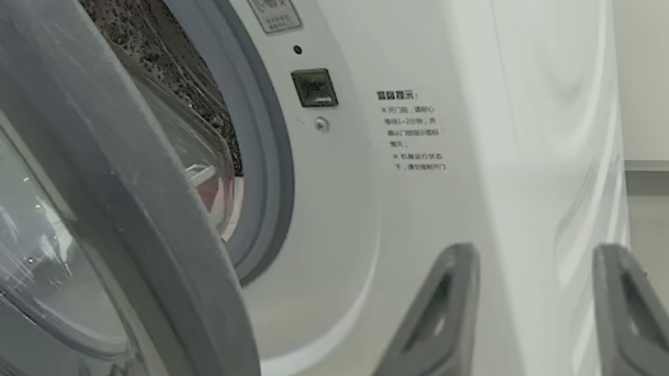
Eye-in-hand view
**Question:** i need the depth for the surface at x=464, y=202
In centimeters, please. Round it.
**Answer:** around 31 cm

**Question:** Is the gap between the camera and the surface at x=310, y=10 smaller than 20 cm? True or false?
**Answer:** false

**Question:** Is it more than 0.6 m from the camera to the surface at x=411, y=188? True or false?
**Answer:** false

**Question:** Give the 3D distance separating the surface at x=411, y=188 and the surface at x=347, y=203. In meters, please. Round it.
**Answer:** around 0.06 m

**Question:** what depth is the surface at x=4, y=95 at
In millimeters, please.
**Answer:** around 207 mm

